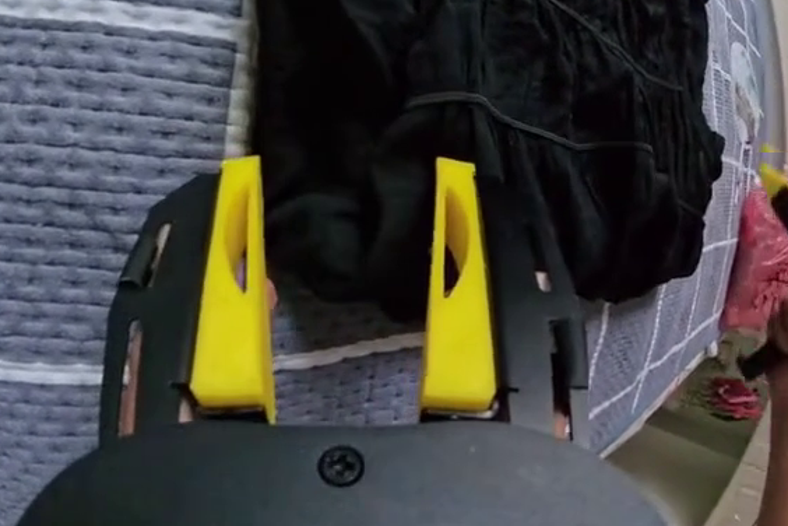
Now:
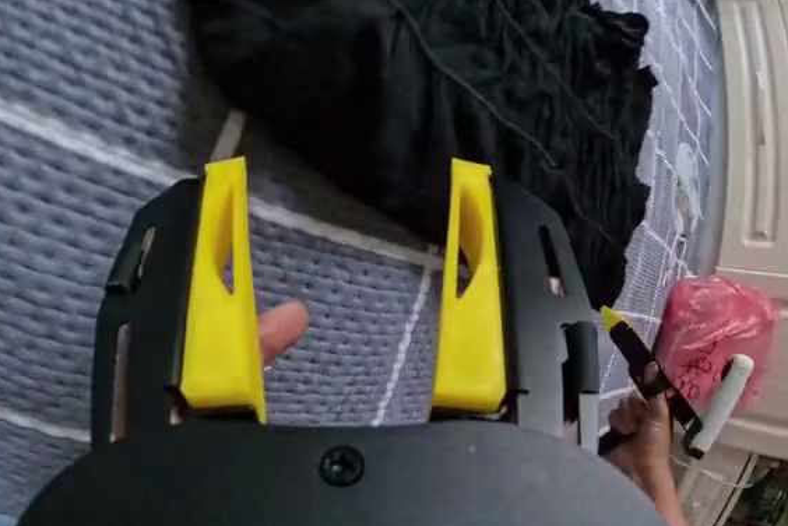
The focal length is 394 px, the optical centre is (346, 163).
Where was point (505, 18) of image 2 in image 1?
[550, 3]
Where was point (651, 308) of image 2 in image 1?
[727, 231]
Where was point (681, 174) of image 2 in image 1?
[737, 78]
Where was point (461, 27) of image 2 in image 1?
[492, 44]
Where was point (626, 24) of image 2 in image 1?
out of view
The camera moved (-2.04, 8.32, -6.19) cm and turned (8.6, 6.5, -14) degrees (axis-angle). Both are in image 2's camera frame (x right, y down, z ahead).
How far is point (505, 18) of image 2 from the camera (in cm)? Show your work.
In image 1: (550, 3)
Lens distortion: too large to triangulate
Depth by eye ≈ 29.4 cm
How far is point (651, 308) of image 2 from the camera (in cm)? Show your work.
In image 1: (727, 231)
Lens distortion: too large to triangulate
Depth by eye ≈ 63.7 cm
